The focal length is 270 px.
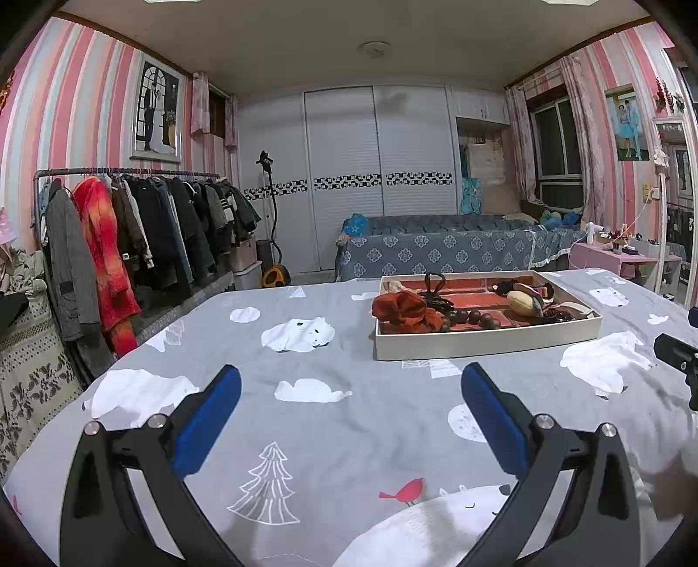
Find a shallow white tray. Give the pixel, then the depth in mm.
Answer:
[480, 343], 282 mm

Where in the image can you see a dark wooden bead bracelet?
[473, 317]

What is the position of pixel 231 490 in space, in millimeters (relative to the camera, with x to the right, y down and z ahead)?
(-87, 150, 141)

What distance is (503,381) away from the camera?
0.233m

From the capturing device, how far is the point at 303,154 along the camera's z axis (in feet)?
10.511

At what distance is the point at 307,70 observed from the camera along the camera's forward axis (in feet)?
8.244

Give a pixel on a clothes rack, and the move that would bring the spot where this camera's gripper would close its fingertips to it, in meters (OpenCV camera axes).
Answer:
[131, 227], offset (-1.070, -0.324, 0.846)

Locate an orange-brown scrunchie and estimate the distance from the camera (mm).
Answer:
[404, 312], 332 mm

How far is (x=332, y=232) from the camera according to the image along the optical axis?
3.488 meters

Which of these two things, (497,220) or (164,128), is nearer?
(164,128)

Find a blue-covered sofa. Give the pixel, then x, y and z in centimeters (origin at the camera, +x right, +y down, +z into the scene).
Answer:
[436,249], at (51.5, -21.7, 151.1)

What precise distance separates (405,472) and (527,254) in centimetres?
178.6

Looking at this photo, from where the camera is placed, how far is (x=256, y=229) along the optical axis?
11.246ft

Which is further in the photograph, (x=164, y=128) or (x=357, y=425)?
(x=164, y=128)

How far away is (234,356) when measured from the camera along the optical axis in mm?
331

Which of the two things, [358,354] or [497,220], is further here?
[497,220]

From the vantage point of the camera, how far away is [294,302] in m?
0.513

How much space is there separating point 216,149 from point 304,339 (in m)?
3.346

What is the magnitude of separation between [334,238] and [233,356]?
3262 mm

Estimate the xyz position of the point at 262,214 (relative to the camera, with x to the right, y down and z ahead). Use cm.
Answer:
(-117.1, -97.0, 343.2)

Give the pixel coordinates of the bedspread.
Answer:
(306, 436)

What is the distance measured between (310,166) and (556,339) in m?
3.492

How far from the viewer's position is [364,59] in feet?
7.628
